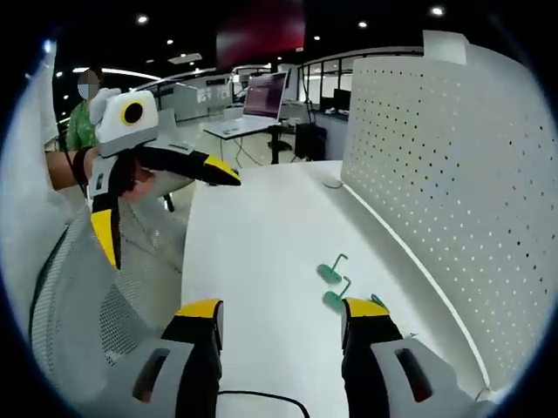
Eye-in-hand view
What's the camera's distance to pixel (269, 151)? I need it in inches. Number only.
118.8
Please determine how far apart pixel (423, 141) and pixel (300, 241) are. I need it in inches. Number only.
11.6
Estimate how far from the lens pixel (254, 226) is. I need it in inches. Number only.
14.6
What's the straight distance from pixel (371, 213) over to pixel (254, 226)? I need it in inches. Number only.
11.0
I'm checking: pixel (298, 208) further than 37in from the camera? Reply YES or NO.
NO
Depth to pixel (423, 141), please. I need it in inches. Number only.
9.1
From where the camera stands, is pixel (300, 241) or pixel (371, 213) closer?
pixel (300, 241)
